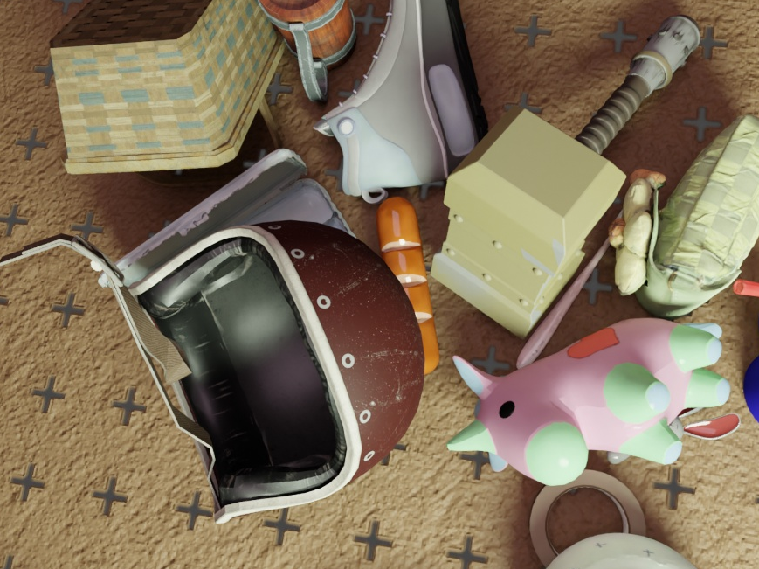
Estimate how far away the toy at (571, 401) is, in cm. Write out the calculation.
Opposite edges: (447, 442), (729, 386)
True size ≈ 23.6 cm
Size in the image = sqrt((729 - 447)^2 + (442 - 386)^2) = 288 px
Focal length ≈ 800 px
Depth = focal length * true size / size in the image = 800 * 23.6 / 288 = 65.6 cm
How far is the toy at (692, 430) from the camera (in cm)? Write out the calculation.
Opposite edges: (606, 453), (739, 420)
True size ≈ 11.6 cm
Size in the image = sqrt((739 - 606)^2 + (453 - 420)^2) = 137 px
Depth = focal length * true size / size in the image = 800 * 11.6 / 137 = 67.7 cm
